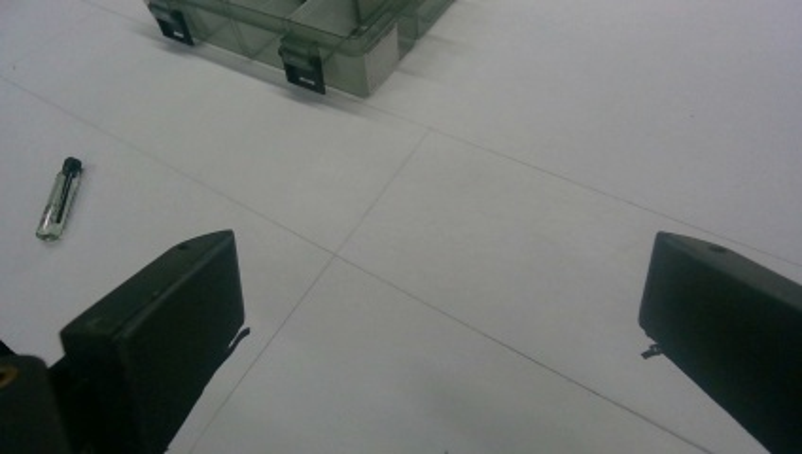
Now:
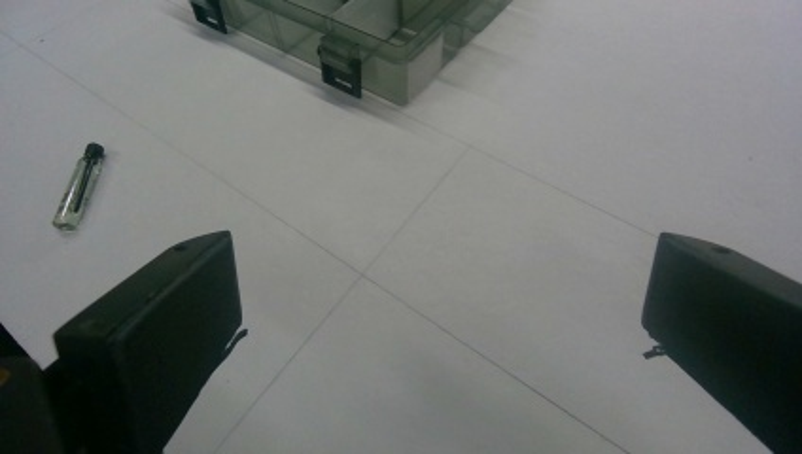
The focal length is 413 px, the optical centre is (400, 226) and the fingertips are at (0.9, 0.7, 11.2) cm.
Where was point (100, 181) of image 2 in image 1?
[80, 192]
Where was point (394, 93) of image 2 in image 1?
[355, 86]
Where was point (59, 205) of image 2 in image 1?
[41, 217]
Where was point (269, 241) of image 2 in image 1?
[244, 232]
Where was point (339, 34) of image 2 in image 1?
[297, 34]
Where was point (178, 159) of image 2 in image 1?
[154, 166]
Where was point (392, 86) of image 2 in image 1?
[352, 79]
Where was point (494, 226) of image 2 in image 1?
[458, 199]
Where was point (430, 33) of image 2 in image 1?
[383, 25]
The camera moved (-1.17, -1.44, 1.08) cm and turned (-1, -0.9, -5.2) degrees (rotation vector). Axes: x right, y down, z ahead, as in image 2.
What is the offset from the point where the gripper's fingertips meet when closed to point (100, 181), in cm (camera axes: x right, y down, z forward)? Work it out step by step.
In image 1: (80, 192)
Lens distortion: small
Without the rotation = (80, 192) rotated by (1, 0.9, 5.2) degrees = (94, 157)
Parallax in y = 157 - 181 = -24 px
Pixels from centre = 157 - 226 = -69 px
Depth = (focal length * move down - pixels from centre * move ahead) / parallax = (413 * (-1.44) - (-69) * 1.08) / (-24) = (-594.72 - (-74.52)) / (-24) = -520.2 / (-24) = 21.7 cm
Right of the camera = (x - centre x) * depth / focal length = (100 - 400) * 21.7 / 413 = -15.8 cm
Down from the camera = (y - centre y) * depth / focal length = (181 - 226) * 21.7 / 413 = -2.4 cm
Offset = (right, down, depth) - fingertips = (-15.8, -2.4, 21.7) - (0.9, 0.7, 11.2) = (-16.7, -3.1, 10.5) cm
Between the fingers? no
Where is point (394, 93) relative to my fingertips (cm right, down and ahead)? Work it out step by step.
In image 1: (355, 86)
Lens distortion: small
Without the rotation = (355, 86) rotated by (1, 0.9, 5.2) degrees = (375, 75)
Parallax in x = 375 - 394 = -19 px
Pixels from centre = 375 - 400 = -25 px
Depth = (focal length * move right - pixels from centre * move ahead) / parallax = (413 * (-1.17) - (-25) * 1.08) / (-19) = (-483.21 - (-27)) / (-19) = -456.21 / (-19) = 24.0 cm
Right of the camera = (x - centre x) * depth / focal length = (394 - 400) * 24.0 / 413 = -0.3 cm
Down from the camera = (y - centre y) * depth / focal length = (93 - 226) * 24.0 / 413 = -7.7 cm
Offset = (right, down, depth) - fingertips = (-0.3, -7.7, 24.0) - (0.9, 0.7, 11.2) = (-1.2, -8.4, 12.8) cm
Between the fingers? no
